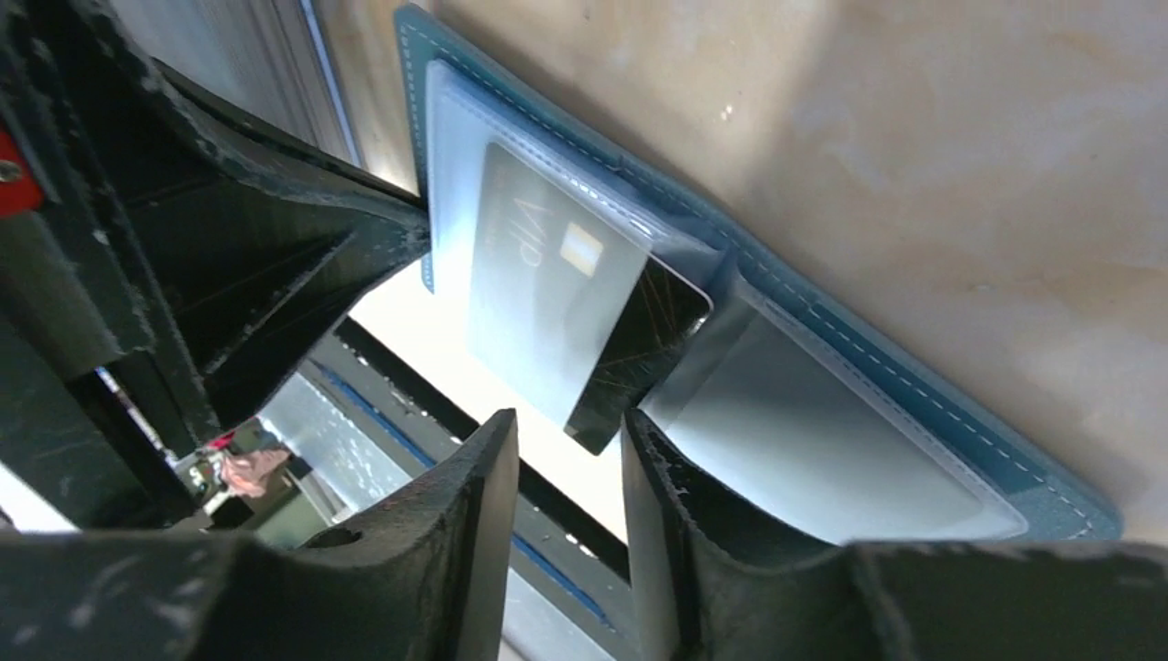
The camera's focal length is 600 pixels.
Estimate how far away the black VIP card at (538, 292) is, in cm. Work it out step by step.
True span ≈ 5.4 cm
Edge pixels: (473, 245), (658, 380)
Apparent span = √((658 − 473)² + (380 − 245)²) = 229 px
Depth = focal length × true span / apparent span = 600 × 5.4 / 229 = 14.1 cm
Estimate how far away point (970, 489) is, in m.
0.104
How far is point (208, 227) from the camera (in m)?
0.107
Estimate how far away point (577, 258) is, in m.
0.121
